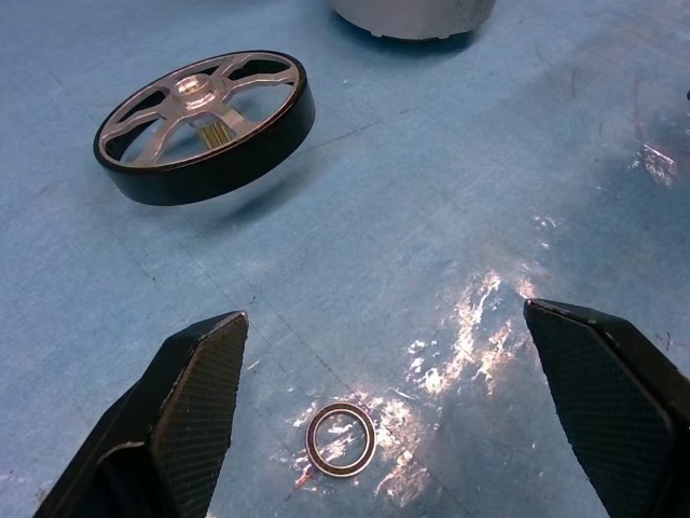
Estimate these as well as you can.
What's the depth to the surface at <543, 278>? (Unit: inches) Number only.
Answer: 6.2
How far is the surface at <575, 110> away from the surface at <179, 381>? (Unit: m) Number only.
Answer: 0.221
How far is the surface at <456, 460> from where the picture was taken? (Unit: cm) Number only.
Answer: 12.4
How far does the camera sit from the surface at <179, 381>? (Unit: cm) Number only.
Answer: 7.0
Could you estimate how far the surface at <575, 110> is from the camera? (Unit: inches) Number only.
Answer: 8.2
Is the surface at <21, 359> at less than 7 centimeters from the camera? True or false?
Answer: false
